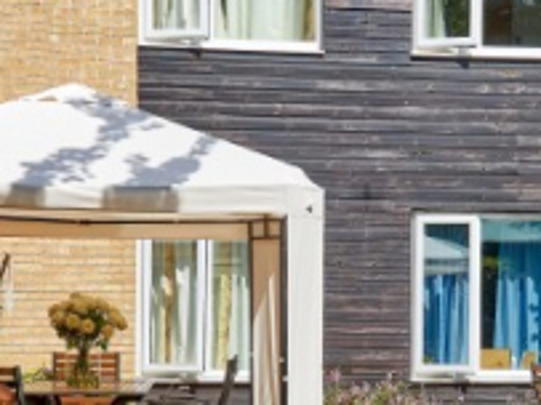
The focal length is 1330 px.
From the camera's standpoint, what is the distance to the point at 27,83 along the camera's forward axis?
13.0 m

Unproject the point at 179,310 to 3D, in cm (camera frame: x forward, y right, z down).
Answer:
(1321, -89, 107)

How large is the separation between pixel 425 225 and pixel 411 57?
1.67m

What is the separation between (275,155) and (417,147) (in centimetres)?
141

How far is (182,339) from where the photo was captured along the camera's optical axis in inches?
518

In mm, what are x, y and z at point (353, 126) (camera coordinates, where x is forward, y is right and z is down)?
(13204, 822, -746)

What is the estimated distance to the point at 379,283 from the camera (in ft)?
42.8

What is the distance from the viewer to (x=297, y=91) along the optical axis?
13221 mm

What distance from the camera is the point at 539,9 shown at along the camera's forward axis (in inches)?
535

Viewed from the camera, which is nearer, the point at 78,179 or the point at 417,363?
the point at 78,179

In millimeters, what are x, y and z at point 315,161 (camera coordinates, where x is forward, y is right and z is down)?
(13144, 452, -402)

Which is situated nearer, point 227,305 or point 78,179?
point 78,179

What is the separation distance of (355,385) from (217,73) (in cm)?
333

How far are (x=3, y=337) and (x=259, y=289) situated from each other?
289 centimetres

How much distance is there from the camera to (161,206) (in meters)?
8.65

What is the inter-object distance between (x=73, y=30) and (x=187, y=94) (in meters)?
1.23

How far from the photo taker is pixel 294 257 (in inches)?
340

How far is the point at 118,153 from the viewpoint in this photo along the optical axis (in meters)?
9.03

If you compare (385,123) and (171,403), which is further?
(385,123)

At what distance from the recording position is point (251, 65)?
1321 cm

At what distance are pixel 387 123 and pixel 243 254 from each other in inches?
76.1
